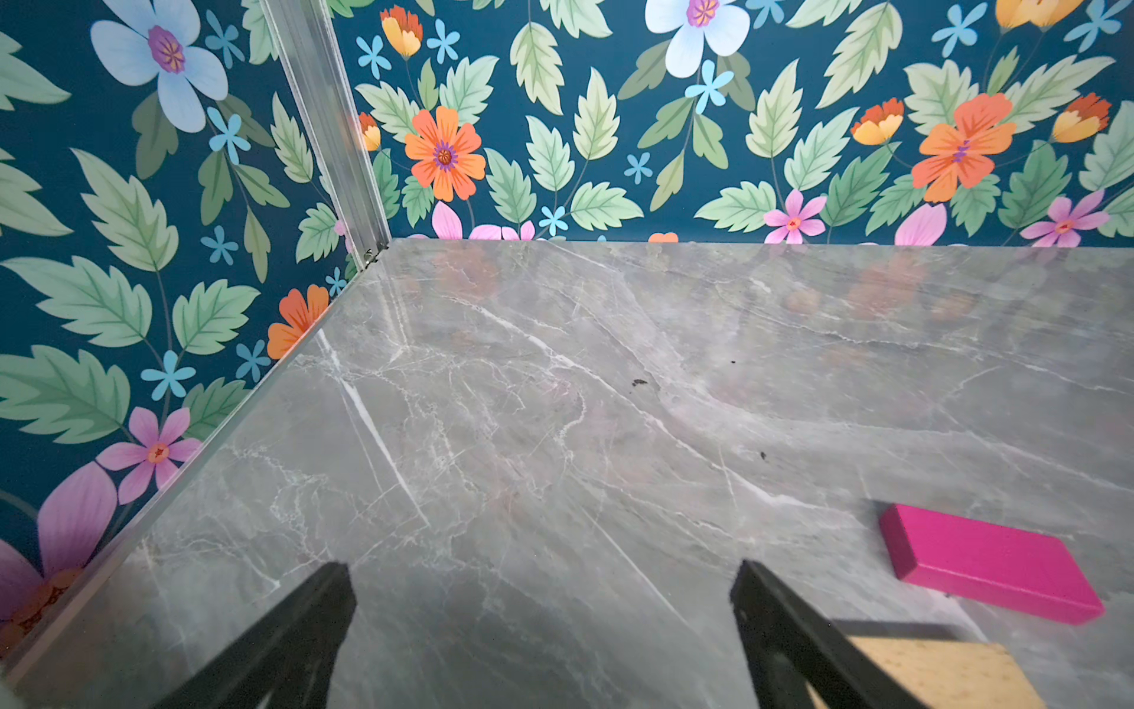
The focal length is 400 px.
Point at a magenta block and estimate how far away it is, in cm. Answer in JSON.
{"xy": [1006, 567], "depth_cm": 16.1}
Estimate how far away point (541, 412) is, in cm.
25.3
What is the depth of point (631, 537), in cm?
19.2
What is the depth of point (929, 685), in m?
0.14
